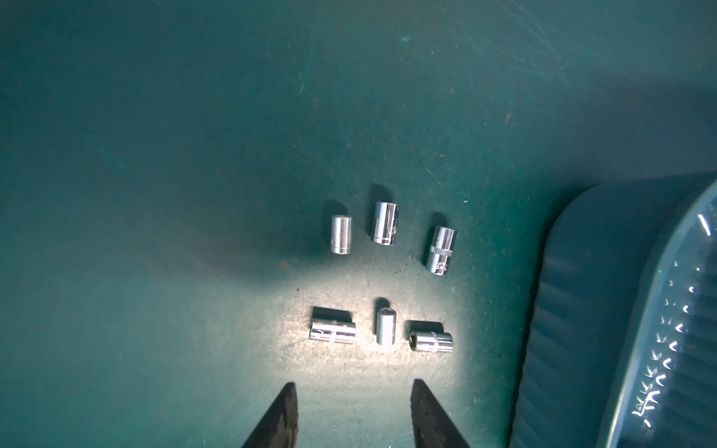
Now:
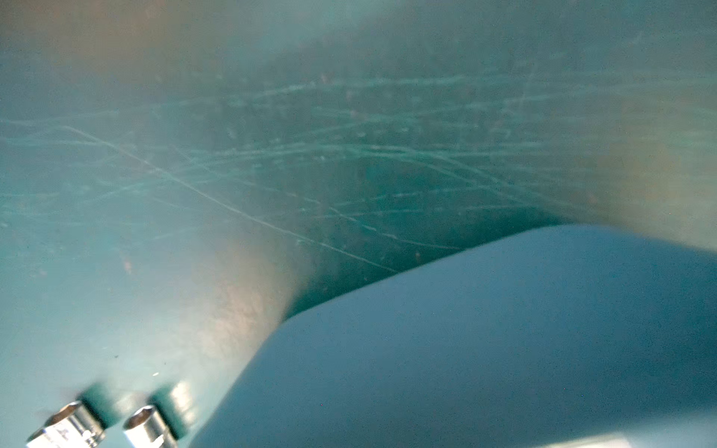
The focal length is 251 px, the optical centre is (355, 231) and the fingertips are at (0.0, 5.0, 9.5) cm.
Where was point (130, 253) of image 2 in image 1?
[515, 110]
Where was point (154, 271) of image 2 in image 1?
[520, 128]
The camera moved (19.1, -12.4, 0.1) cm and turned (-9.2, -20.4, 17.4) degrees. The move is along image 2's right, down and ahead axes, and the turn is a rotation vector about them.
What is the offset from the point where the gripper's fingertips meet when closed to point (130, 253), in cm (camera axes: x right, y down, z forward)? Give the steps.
Same point in image 1: (515, 110)
Lens distortion: small
Without the rotation = (515, 110) rotated by (9.2, 20.4, -17.4) degrees = (641, -92)
Shift in x = 641 − 130 = 511 px
Pixels from centre = 641 − 355 = 286 px
Depth = (focal length × move right − pixels from centre × move ahead) ÷ shift = (251 × 19.1 − 286 × 0.1) ÷ 511 = (4794.1 − 28.6) ÷ 511 = 4765.5 ÷ 511 = 9.3 cm
Right of the camera = (x − centre x) × depth ÷ focal length = (130 − 355) × 9.3 ÷ 251 = -8.3 cm
Down from the camera = (y − centre y) × depth ÷ focal length = (253 − 231) × 9.3 ÷ 251 = 0.8 cm
Offset = (right, down, depth) − fingertips = (-8.3, 0.8, 9.3) − (0.0, 5.0, 9.5) = (-8.3, -4.2, -0.2) cm
Would the fingertips close on that exact spot? no
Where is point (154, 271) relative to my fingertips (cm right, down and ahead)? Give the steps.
Same point in image 1: (520, 128)
Lens distortion: small
Without the rotation = (520, 128) rotated by (9.2, 20.4, -17.4) degrees = (657, -68)
Shift in x = 657 − 154 = 503 px
Pixels from centre = 657 − 355 = 302 px
Depth = (focal length × move right − pixels from centre × move ahead) ÷ shift = (251 × 19.1 − 302 × 0.1) ÷ 503 = (4794.1 − 30.2) ÷ 503 = 4763.9 ÷ 503 = 9.5 cm
Right of the camera = (x − centre x) × depth ÷ focal length = (154 − 355) × 9.5 ÷ 251 = -7.6 cm
Down from the camera = (y − centre y) × depth ÷ focal length = (271 − 231) × 9.5 ÷ 251 = 1.5 cm
Offset = (right, down, depth) − fingertips = (-7.6, 1.5, 9.5) − (0.0, 5.0, 9.5) = (-7.6, -3.5, 0.0) cm
Would the fingertips close on that exact spot? no
